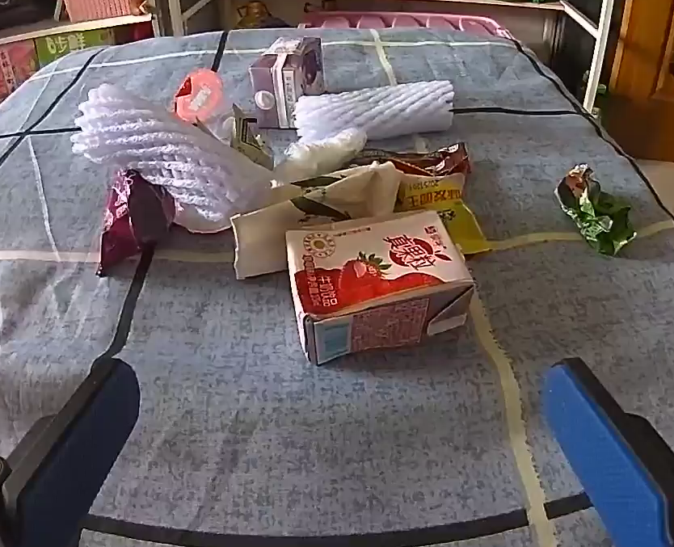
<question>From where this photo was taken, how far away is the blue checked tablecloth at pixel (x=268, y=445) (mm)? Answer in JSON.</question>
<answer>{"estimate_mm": 180}</answer>
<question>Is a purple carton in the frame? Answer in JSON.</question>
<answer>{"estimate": true}</answer>
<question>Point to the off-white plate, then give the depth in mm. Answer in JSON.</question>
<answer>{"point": null, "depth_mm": null}</answer>
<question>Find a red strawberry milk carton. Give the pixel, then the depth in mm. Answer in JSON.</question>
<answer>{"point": [377, 288], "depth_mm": 201}</answer>
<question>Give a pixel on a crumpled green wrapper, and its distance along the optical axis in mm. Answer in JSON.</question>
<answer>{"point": [596, 207], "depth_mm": 258}</answer>
